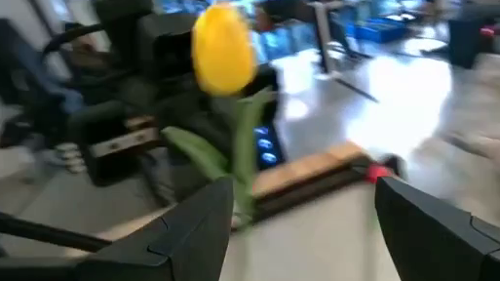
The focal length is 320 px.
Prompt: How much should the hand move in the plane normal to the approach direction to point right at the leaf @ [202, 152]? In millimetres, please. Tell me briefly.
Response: You'd move 68 millimetres left and 34 millimetres down.

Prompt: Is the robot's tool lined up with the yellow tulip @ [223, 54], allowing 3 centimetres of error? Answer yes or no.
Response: no

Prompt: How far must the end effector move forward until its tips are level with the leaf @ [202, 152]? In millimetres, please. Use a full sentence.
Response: To be level with the leaf @ [202, 152], the gripper must still advance 113 millimetres.

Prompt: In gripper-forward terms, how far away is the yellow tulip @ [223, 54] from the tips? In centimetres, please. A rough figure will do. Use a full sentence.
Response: The along-axis distance from the fingertips to the yellow tulip @ [223, 54] works out to 7 centimetres.

